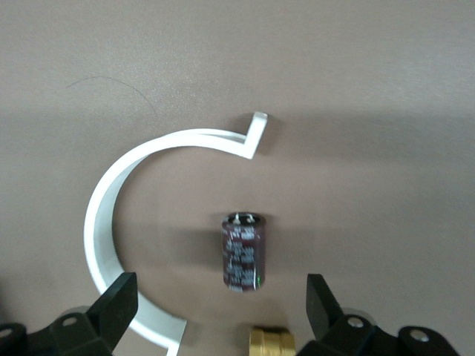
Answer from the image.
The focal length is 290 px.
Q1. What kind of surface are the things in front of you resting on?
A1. A plain grey-beige surface

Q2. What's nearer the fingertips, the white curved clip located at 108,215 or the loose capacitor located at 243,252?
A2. Looks like the loose capacitor.

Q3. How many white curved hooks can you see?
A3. There is one white curved hook.

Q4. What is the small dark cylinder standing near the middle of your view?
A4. Capacitor

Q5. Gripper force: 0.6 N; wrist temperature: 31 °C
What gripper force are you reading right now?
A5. 0.6 N

